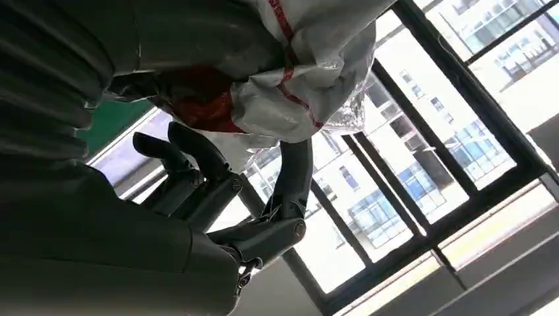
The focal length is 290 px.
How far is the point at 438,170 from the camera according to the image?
240.1cm

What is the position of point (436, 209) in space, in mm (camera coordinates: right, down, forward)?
(1333, 418, 2412)

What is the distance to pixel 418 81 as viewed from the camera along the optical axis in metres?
2.359

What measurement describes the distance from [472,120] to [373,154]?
817 mm

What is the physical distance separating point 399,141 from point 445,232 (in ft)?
2.860

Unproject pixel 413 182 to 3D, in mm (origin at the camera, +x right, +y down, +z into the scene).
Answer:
(1146, 195, 2437)

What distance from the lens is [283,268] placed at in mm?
2604

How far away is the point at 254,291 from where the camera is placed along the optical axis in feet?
8.557

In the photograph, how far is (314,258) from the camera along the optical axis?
8.508ft

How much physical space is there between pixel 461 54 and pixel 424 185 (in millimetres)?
1085

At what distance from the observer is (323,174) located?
2.592 metres

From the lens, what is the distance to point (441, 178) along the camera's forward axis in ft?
7.873

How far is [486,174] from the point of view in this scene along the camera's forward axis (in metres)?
2.287

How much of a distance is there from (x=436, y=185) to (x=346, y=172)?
759 mm

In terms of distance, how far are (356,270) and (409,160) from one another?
1071mm

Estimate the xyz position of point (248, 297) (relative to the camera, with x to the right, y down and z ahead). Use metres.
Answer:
(-0.286, 1.269, 2.608)

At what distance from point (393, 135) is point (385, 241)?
36.75 inches

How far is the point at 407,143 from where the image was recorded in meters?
2.439
